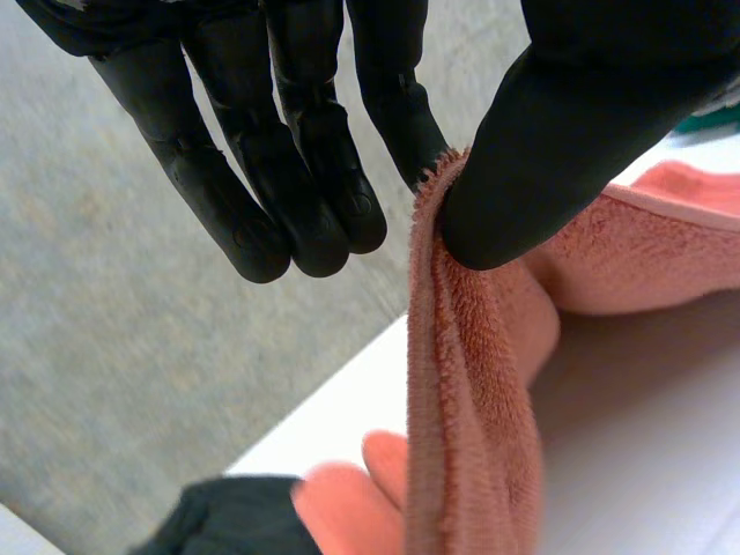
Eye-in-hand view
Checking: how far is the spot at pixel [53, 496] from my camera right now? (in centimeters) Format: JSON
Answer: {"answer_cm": 62.2}
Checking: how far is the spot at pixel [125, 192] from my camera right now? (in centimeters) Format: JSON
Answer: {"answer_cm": 59.4}
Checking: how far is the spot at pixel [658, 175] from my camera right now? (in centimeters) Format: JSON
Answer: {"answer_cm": 52.7}
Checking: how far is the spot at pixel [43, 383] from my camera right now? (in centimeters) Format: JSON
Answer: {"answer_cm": 59.4}
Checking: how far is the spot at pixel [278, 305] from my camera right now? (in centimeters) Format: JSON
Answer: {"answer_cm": 69.9}
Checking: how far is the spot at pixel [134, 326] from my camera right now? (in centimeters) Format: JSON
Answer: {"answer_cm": 62.6}
